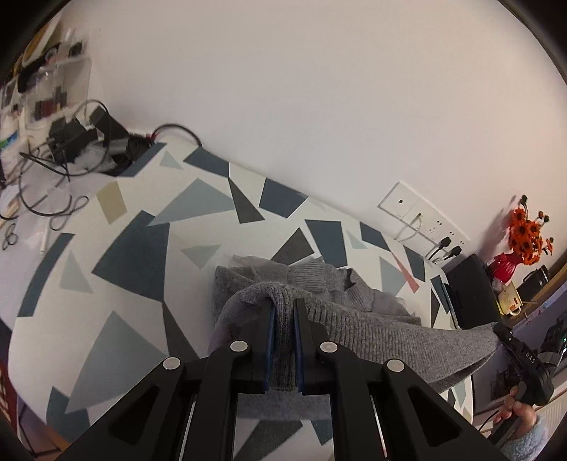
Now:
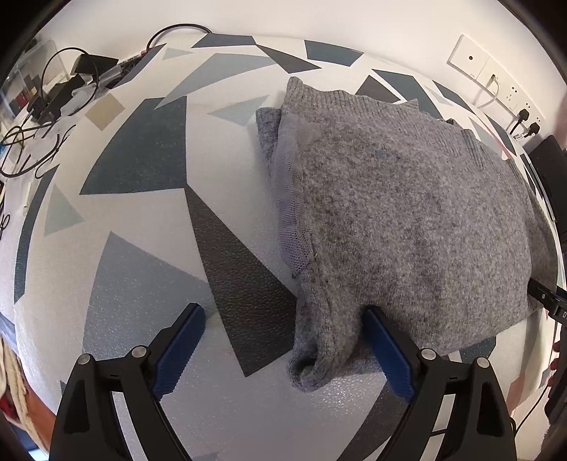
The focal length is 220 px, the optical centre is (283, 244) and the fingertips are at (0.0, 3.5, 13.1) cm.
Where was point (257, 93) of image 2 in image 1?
[214, 240]
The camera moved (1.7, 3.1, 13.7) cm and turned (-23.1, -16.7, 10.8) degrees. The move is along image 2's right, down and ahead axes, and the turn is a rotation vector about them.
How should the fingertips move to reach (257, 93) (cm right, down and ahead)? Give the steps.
In image 1: (214, 240)
Lens distortion: too large to triangulate
Depth by eye ~ 17.9 cm
Right of the camera ~ -2.6 cm
Down from the camera ~ -15.0 cm
Offset = (right, down, depth) - fingertips = (-2.6, -15.0, 17.9) - (0.0, 3.5, 13.1) = (-2.6, -18.5, 4.8) cm
Between the fingers? no
